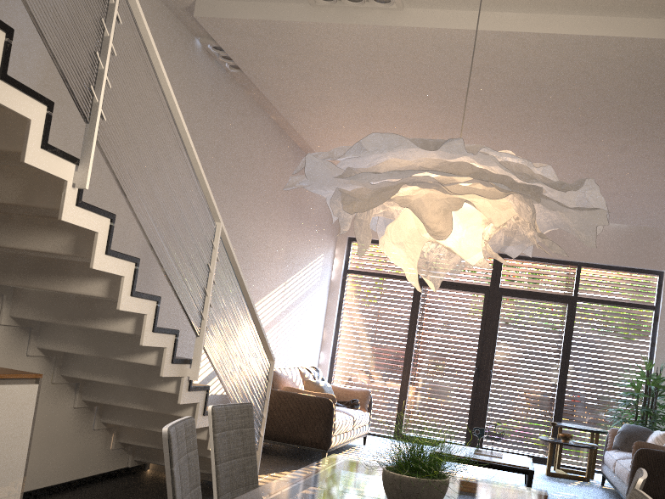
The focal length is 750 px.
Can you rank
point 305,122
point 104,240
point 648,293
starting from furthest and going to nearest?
point 648,293 → point 305,122 → point 104,240

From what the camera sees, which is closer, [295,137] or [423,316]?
[295,137]

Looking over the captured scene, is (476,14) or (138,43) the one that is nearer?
(138,43)

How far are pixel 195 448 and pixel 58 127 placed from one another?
283 centimetres

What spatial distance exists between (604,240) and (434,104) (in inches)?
197

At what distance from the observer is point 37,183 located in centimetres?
338

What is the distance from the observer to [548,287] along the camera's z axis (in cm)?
1076

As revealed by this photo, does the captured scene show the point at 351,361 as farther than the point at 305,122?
Yes

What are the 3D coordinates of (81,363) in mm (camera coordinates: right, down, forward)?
(-1606, 732, 4820)

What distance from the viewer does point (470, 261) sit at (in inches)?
100

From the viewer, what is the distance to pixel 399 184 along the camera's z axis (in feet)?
7.65

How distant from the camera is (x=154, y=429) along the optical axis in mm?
5256

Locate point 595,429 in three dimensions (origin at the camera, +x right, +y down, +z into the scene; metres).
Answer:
(3.45, 2.36, 9.59)

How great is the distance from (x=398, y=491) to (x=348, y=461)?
893 mm

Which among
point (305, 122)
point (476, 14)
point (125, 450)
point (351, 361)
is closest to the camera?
point (476, 14)

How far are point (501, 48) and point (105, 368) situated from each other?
3412 millimetres

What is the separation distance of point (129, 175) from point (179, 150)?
53 centimetres

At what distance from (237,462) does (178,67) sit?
3.81 m

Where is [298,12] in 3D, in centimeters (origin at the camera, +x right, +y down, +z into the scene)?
(-23, -164, 538)

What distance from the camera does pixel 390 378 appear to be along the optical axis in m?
11.1

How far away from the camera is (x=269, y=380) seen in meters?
5.99

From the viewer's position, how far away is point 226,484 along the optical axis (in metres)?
3.00

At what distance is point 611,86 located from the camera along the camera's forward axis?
18.4 feet
